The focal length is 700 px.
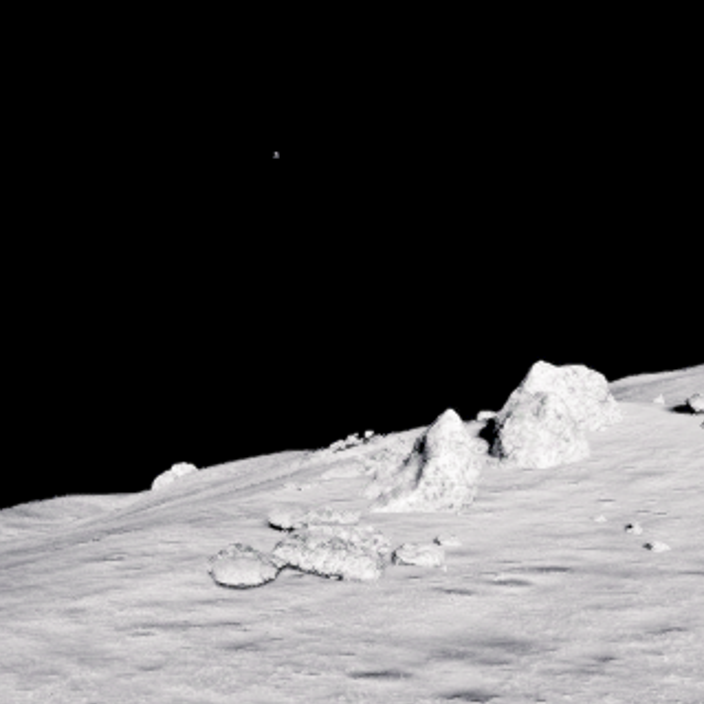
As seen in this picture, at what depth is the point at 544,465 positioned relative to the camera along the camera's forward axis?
68.4ft

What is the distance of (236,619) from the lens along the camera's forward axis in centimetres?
1091

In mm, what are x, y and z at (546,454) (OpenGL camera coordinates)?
(5361, -3071, -20903)

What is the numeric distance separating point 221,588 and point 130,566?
9.95 feet

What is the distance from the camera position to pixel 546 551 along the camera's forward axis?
14.6 metres

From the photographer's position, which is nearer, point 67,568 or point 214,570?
point 214,570

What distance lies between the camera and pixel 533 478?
20.1 m

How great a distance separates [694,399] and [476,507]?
10687mm

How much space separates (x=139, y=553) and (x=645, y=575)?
33.5 ft

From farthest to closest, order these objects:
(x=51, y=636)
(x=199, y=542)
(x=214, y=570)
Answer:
(x=199, y=542) > (x=214, y=570) > (x=51, y=636)

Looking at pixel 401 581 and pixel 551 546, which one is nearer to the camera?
pixel 401 581

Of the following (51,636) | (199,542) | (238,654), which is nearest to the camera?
(238,654)

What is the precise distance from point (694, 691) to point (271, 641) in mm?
5238

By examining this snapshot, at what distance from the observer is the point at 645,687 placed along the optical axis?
8.45 meters

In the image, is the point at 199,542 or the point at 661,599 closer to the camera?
the point at 661,599

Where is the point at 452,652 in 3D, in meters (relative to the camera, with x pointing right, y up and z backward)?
(1.29, -4.12, -9.55)

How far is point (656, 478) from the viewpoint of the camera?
19060 millimetres

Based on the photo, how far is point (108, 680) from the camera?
8.35m

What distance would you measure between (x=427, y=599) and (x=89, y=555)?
331 inches

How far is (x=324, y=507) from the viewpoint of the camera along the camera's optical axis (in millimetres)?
19091

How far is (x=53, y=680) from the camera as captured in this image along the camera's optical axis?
8338 mm

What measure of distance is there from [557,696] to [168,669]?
15.5 feet

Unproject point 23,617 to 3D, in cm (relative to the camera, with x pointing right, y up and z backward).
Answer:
(-564, -459, -1109)
